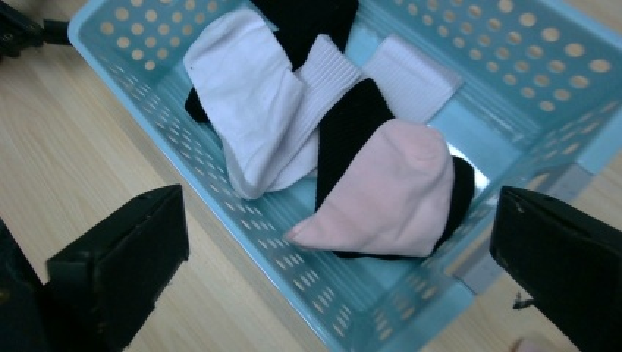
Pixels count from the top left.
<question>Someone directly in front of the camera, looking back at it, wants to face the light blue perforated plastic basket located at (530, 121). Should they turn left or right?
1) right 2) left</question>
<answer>2</answer>
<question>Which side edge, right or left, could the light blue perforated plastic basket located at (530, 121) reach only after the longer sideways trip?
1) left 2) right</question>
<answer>1</answer>
